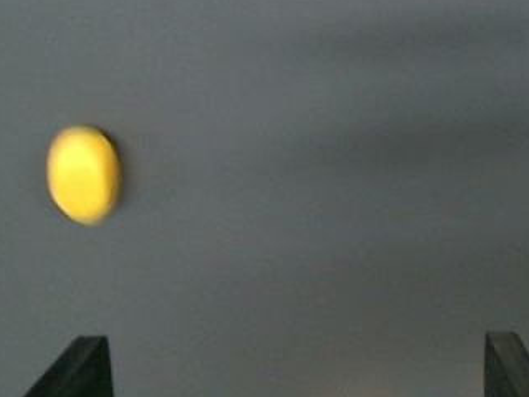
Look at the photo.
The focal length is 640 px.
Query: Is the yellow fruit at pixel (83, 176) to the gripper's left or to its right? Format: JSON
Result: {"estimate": "left"}
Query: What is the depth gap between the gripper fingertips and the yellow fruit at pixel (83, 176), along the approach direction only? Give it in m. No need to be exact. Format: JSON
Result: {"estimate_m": 0.38}
